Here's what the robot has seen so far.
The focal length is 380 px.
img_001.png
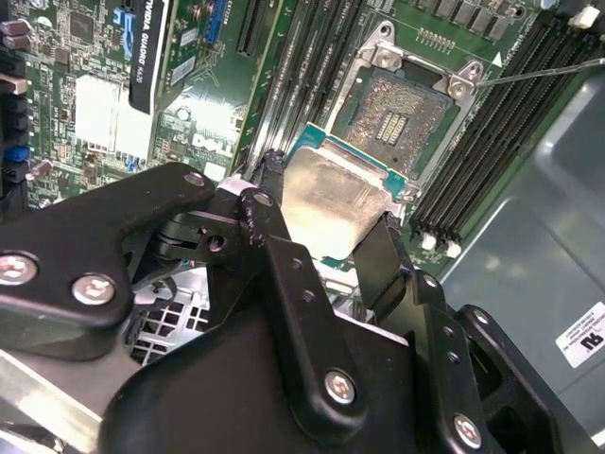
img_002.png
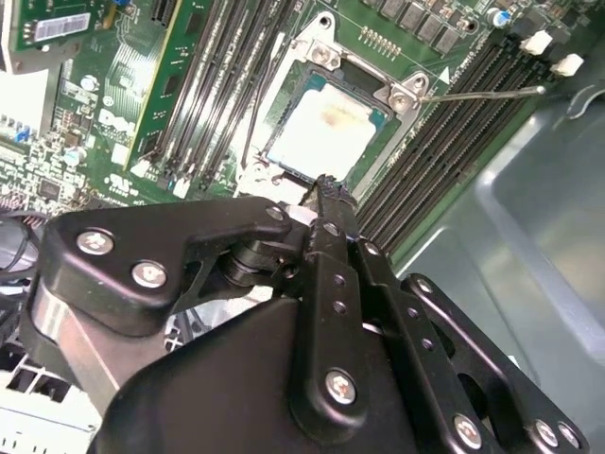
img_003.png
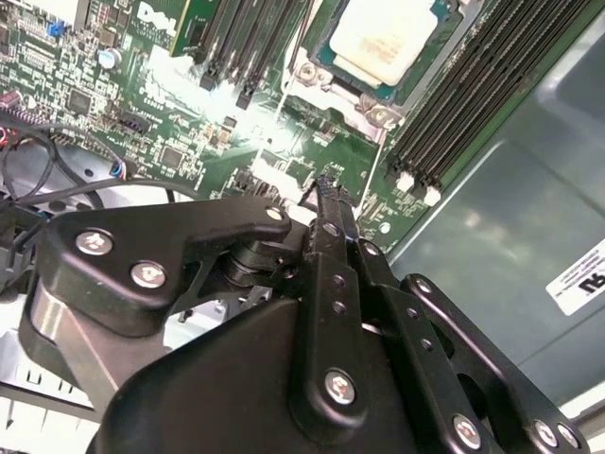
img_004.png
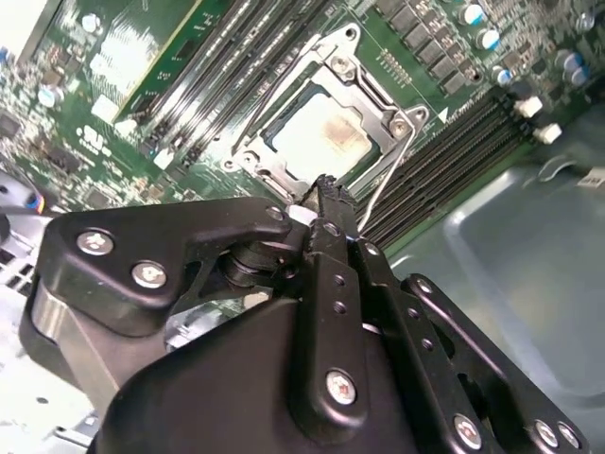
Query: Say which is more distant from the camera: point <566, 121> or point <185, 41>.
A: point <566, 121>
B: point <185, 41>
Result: A: point <566, 121>
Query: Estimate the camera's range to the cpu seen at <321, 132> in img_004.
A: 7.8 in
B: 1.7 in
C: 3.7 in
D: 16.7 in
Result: A: 7.8 in
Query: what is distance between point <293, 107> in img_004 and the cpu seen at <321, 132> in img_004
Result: 0.8 in.
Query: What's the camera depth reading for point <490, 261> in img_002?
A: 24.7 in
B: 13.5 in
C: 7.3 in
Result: C: 7.3 in
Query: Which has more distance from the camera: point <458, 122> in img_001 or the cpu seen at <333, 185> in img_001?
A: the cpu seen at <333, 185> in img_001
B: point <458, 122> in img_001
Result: B: point <458, 122> in img_001
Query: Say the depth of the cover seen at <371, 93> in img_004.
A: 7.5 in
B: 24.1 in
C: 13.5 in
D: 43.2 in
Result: A: 7.5 in
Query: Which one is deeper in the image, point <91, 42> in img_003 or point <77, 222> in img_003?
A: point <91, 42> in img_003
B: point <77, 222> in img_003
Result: A: point <91, 42> in img_003
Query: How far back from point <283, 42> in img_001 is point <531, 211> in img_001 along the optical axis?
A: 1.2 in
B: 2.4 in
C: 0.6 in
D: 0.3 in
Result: A: 1.2 in
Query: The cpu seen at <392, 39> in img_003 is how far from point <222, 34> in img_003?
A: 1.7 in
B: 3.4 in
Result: B: 3.4 in
